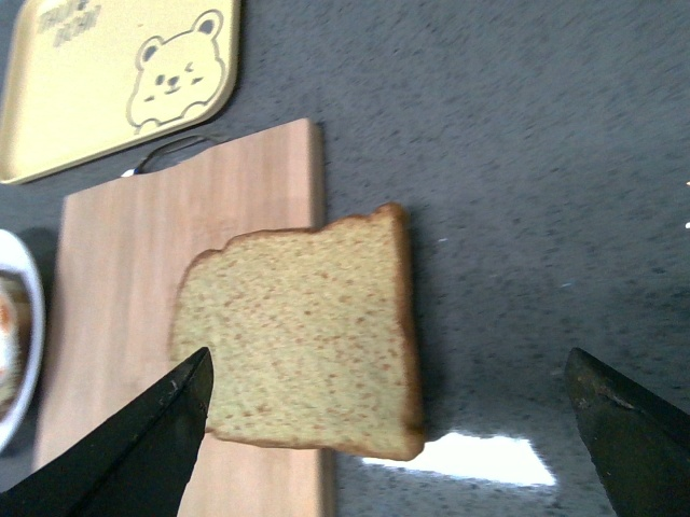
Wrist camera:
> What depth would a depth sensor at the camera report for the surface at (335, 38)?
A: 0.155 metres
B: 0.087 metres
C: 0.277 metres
C
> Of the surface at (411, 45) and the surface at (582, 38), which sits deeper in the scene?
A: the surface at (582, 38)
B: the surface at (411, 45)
B
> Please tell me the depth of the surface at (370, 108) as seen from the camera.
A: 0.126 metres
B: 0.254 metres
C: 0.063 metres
B
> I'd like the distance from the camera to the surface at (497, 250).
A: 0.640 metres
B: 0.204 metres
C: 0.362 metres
B
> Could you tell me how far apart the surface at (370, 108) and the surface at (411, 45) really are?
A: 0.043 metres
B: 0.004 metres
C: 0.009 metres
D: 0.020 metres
A
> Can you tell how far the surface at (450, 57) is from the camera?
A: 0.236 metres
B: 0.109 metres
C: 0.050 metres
A
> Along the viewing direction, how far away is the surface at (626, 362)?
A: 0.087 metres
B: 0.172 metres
B
